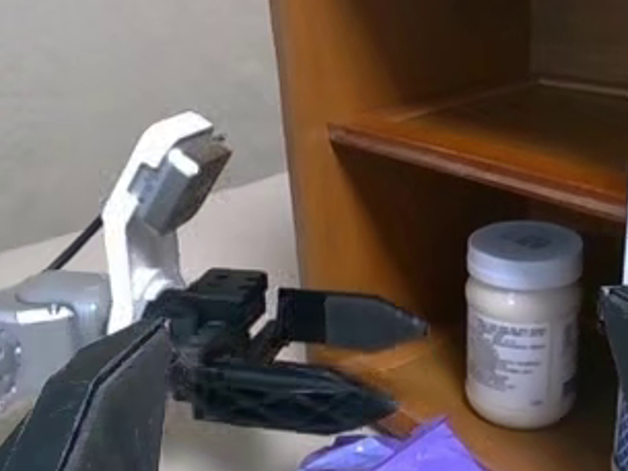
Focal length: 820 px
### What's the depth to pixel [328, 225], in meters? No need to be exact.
The camera is 0.46 m from pixel [328, 225].

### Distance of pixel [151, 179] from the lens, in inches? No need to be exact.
13 in.

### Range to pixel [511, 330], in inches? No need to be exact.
I'd estimate 16 in.

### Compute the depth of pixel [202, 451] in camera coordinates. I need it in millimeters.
It's roughly 393 mm from the lens.

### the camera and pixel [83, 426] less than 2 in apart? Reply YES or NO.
NO

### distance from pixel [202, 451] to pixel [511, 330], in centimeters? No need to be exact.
I'd say 17 cm.

